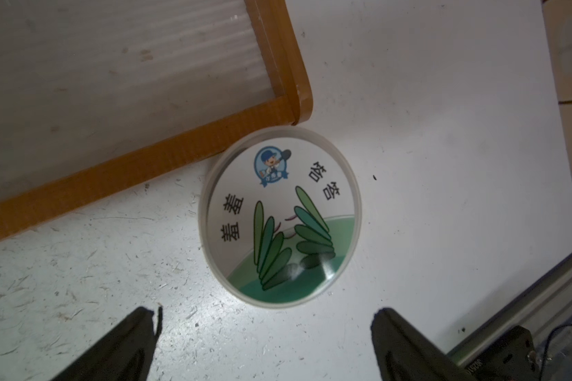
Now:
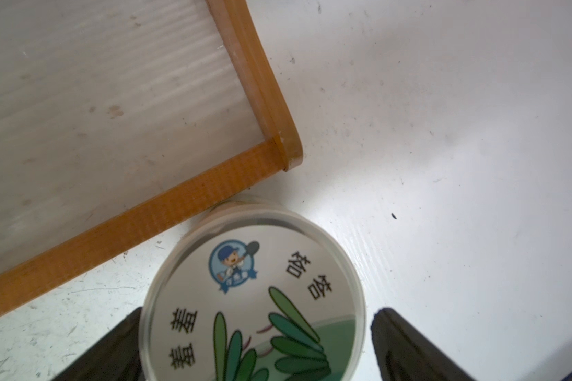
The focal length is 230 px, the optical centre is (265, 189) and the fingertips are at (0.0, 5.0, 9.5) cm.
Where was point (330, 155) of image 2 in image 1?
[328, 119]
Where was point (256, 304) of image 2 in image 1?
[285, 198]
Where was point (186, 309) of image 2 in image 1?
[235, 196]
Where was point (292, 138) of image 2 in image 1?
[306, 93]
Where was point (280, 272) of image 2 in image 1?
[304, 176]
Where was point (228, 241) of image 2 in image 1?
[269, 147]
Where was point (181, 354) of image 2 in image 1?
[230, 230]
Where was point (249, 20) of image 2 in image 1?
out of view
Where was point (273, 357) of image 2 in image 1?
[295, 240]
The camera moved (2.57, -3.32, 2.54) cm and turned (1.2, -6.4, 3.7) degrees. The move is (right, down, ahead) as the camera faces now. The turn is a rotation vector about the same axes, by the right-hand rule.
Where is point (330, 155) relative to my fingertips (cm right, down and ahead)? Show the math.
In image 1: (328, 119)
Lens distortion: small, but non-square pixels can throw off triangulation
Estimated depth ≈ 17.2 cm
Right of the camera = (x − centre x) × depth ÷ focal length = (330 − 265) × 17.2 ÷ 230 = 4.9 cm
Down from the camera = (y − centre y) × depth ÷ focal length = (155 − 189) × 17.2 ÷ 230 = -2.5 cm
Offset = (right, down, depth) − fingertips = (4.9, -2.5, 17.2) − (0.0, 5.0, 9.5) = (4.9, -7.5, 7.7) cm
Would closing now pinch that exact spot? no
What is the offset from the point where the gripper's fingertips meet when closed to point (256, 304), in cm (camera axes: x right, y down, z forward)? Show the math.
In image 1: (285, 198)
Lens distortion: small
With the camera's turn undone = (285, 198) rotated by (-1.2, 6.4, -3.7) degrees = (312, 201)
Parallax in y = 201 − 304 = -103 px
Pixels from centre = 201 − 189 = 12 px
Depth = (focal length × move down − pixels from centre × move ahead) ÷ parallax = (230 × (-3.32) − 12 × 2.54) ÷ (-103) = (-763.6 − 30.48) ÷ (-103) = -794.08 ÷ (-103) = 7.7 cm
Right of the camera ≈ -0.3 cm
Down from the camera ≈ 3.6 cm
Offset = (right, down, depth) − fingertips = (-0.3, 3.6, 7.7) − (0.0, 5.0, 9.5) = (-0.3, -1.4, -1.8) cm
Would closing now pinch that exact spot? no
